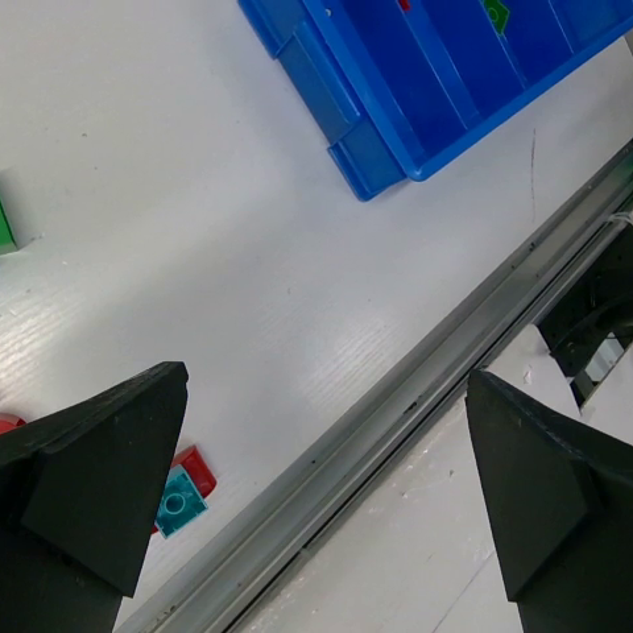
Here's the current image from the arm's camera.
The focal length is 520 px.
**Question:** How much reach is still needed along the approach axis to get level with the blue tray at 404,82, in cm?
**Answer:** 35 cm

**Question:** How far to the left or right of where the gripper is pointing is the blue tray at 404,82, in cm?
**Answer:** 5 cm to the right

